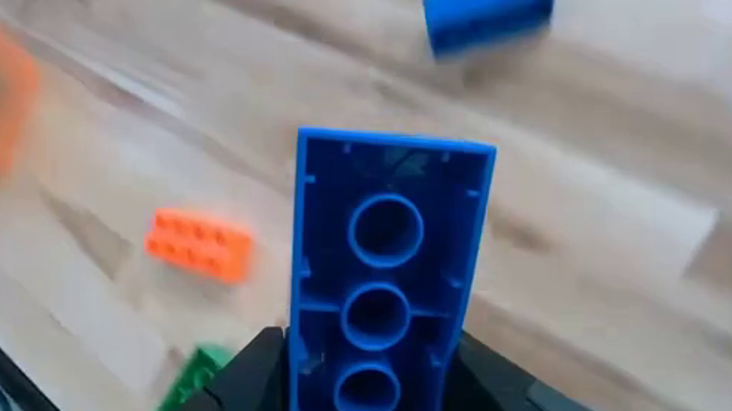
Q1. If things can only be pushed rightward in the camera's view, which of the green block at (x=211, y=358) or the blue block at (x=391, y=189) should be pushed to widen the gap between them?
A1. the blue block

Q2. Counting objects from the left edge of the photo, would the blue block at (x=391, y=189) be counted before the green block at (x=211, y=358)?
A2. no

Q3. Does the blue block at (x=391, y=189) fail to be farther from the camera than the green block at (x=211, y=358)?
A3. yes

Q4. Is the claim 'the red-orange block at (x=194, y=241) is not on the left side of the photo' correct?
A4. no

